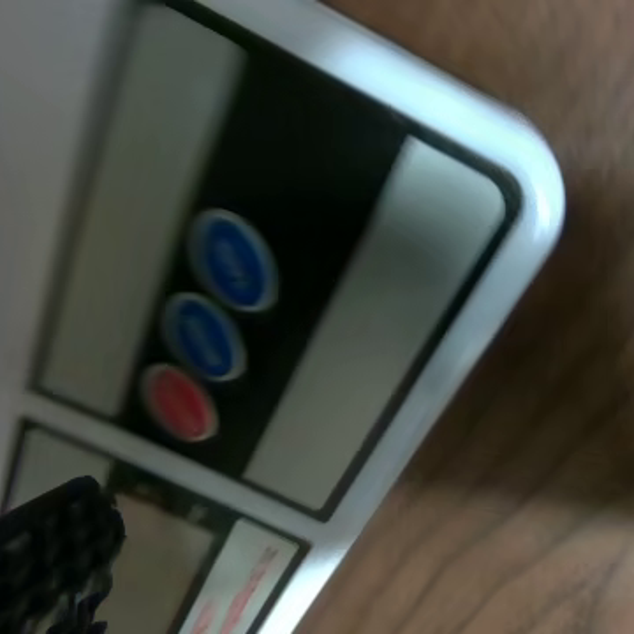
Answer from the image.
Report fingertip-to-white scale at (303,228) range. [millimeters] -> 50 mm
